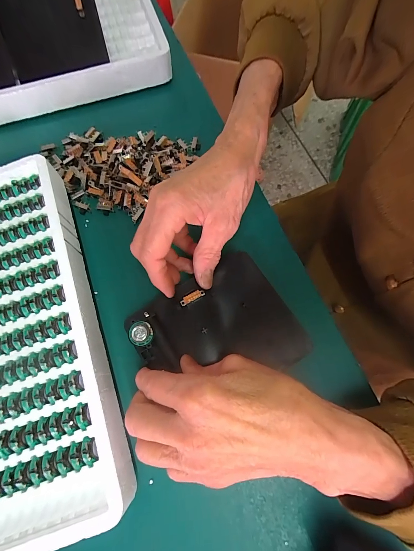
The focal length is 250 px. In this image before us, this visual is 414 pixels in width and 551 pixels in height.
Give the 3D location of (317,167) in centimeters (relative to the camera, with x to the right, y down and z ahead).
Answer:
(51.2, -50.0, 129.3)

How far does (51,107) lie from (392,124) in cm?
36.4

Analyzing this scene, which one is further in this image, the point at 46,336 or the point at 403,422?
the point at 46,336

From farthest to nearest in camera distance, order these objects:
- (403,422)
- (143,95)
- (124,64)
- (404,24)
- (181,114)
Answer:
(181,114) → (143,95) → (124,64) → (404,24) → (403,422)

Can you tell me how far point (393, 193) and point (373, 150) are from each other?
1.59 inches

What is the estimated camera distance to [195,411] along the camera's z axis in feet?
0.432

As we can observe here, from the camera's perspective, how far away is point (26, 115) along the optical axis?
1.053 feet

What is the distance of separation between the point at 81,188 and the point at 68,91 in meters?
0.130

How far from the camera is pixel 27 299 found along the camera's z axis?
0.207 m

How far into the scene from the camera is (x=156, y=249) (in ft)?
0.617

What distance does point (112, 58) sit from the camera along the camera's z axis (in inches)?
13.31

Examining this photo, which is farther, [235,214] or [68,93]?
[68,93]

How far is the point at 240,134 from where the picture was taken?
0.204 metres

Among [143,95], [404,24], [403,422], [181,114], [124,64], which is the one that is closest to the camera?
[403,422]

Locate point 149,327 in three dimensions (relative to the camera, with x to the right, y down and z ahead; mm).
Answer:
(-49, 44, 206)

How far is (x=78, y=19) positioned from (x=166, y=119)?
0.136 metres

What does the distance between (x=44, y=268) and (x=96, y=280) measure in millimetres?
49

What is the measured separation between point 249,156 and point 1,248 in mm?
232

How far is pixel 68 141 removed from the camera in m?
0.307

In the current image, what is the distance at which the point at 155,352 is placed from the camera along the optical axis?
0.206 meters

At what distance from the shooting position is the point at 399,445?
0.147 metres

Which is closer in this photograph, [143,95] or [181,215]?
[181,215]

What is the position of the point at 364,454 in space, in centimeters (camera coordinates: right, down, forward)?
(8.6, 10.0, 13.8)
